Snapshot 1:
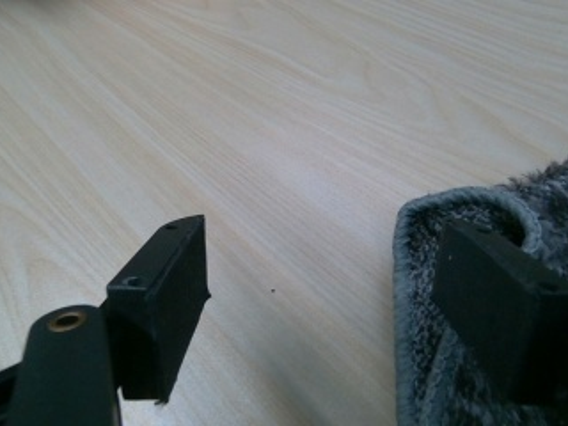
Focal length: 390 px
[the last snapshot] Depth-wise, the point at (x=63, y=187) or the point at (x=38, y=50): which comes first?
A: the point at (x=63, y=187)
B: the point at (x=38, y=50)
A
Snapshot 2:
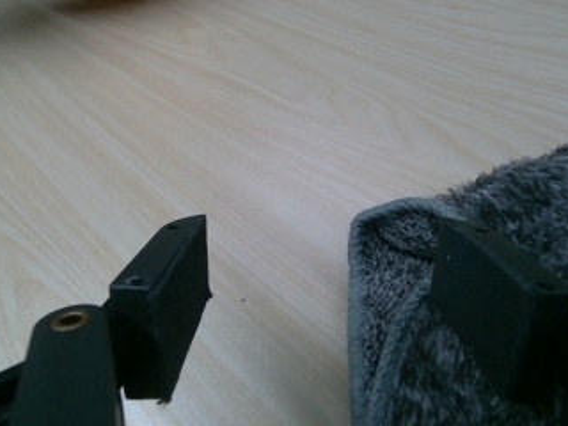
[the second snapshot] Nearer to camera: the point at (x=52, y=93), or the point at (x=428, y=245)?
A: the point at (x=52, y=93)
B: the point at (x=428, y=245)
B
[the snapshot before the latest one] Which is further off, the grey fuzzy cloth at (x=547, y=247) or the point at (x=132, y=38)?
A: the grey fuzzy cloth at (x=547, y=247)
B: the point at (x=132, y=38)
B
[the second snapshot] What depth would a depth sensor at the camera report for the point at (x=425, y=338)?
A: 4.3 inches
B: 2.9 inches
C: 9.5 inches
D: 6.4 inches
A
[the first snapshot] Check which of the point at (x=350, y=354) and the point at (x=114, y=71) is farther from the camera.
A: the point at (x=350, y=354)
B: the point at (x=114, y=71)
B
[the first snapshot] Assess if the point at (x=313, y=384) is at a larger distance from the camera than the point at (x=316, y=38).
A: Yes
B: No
B
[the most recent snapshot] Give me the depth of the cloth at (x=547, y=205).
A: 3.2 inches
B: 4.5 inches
B
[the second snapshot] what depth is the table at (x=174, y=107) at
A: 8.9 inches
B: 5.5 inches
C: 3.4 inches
A
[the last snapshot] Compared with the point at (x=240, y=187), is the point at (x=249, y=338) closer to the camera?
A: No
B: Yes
B
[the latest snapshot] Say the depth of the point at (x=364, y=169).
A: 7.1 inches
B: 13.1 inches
A
